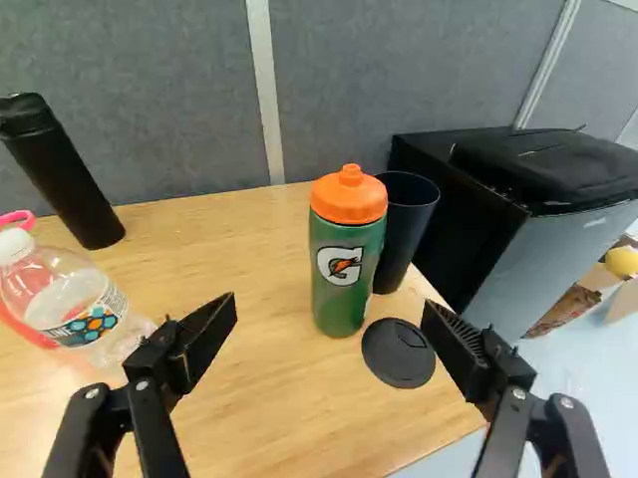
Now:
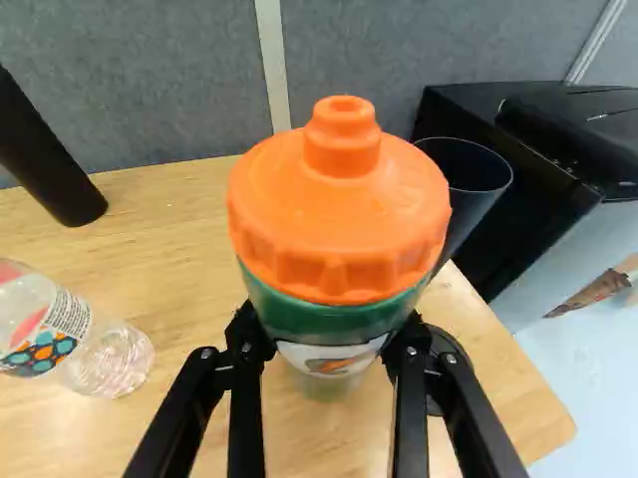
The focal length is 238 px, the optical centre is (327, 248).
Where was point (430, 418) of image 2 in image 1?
[398, 390]
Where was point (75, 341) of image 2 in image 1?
[116, 319]
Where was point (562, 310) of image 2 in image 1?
[544, 328]
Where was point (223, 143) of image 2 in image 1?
[226, 181]
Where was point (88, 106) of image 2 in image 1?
[113, 151]
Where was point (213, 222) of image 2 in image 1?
[219, 243]
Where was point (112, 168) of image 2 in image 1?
[128, 203]
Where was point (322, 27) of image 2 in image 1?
[308, 93]
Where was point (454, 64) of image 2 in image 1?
[415, 117]
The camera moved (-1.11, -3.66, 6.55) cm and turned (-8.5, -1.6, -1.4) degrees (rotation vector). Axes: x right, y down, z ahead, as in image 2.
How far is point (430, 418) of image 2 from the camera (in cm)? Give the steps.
Match in image 1: (398, 390)
Lens distortion: small
Without the rotation = (398, 390) rotated by (8.5, 1.6, 1.4) degrees = (397, 348)
Disparity in y = 348 − 418 = -70 px
Pixels from centre = 348 − 248 = 100 px
Depth = (focal length × move down − pixels from centre × move ahead) ÷ disparity = (238 × (-3.66) − 100 × 6.55) ÷ (-70) = (-871.08 − 655) ÷ (-70) = -1526.08 ÷ (-70) = 21.8 cm
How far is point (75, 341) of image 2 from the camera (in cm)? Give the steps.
Match in image 1: (116, 319)
Lens distortion: too large to triangulate
Depth ≈ 15.9 cm
